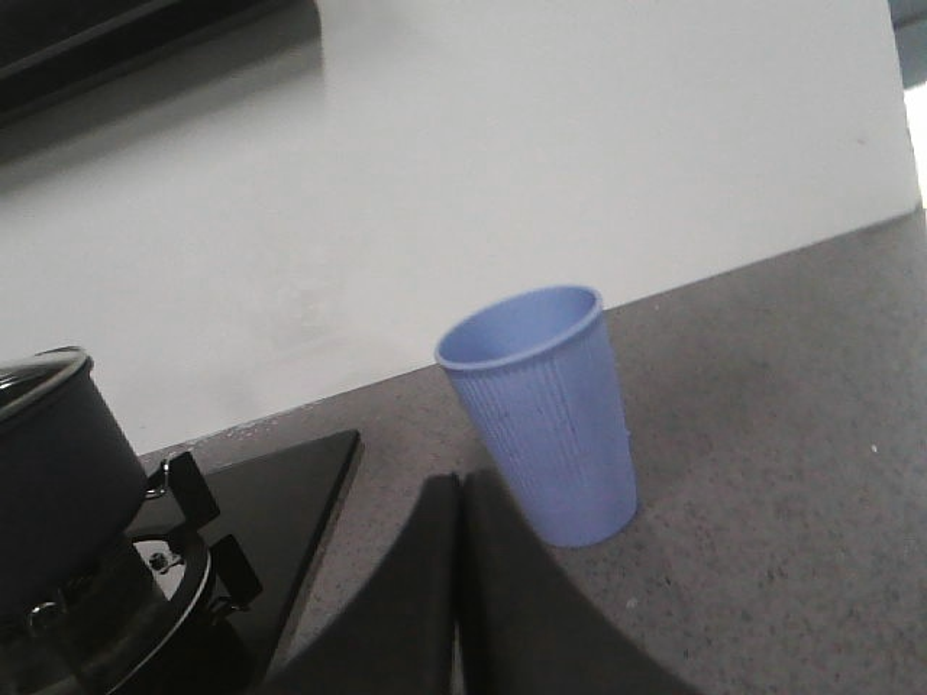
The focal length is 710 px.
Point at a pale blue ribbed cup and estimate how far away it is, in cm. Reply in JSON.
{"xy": [529, 362], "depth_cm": 29.0}
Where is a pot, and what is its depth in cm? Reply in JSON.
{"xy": [73, 474], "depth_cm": 35.0}
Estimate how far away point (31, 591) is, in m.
0.328
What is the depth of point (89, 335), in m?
0.630
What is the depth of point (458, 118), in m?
0.557
